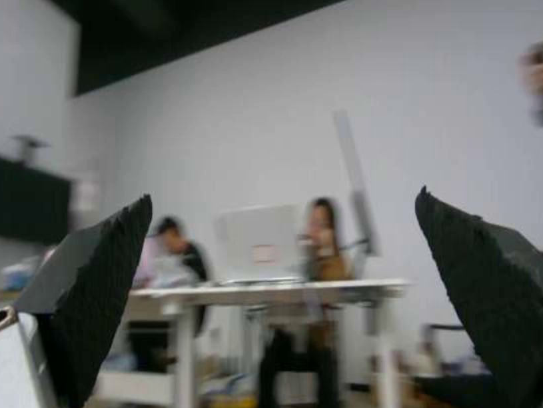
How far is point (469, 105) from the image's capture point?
114.12 inches

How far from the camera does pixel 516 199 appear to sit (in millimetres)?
2677

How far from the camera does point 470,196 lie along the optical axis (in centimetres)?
277.5

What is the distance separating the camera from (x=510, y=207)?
2.68 metres

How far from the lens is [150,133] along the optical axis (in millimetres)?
3728

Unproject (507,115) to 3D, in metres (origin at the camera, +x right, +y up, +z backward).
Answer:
(1.987, 0.559, -2.800)

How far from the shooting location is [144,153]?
3686mm

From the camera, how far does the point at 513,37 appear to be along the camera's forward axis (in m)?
2.89

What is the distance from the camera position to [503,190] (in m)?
2.72

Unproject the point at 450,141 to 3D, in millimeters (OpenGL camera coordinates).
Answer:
(1564, 415, -2899)

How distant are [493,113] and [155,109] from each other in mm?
3400

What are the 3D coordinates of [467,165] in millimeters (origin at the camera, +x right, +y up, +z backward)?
(1671, 250, -2825)

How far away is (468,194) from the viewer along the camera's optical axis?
278.3 cm
